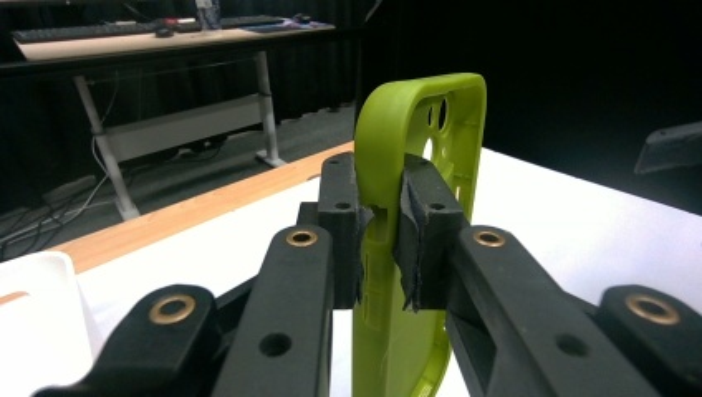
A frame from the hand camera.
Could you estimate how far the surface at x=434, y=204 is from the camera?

81 mm

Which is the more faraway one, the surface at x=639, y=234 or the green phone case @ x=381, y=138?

the surface at x=639, y=234

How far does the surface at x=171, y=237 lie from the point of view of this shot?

396 mm

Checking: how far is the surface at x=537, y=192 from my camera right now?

476 mm

